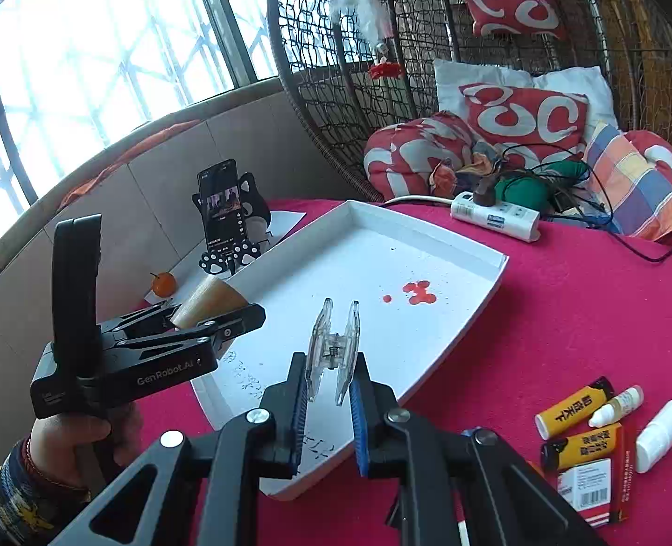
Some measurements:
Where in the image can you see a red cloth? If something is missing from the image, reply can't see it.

564,306

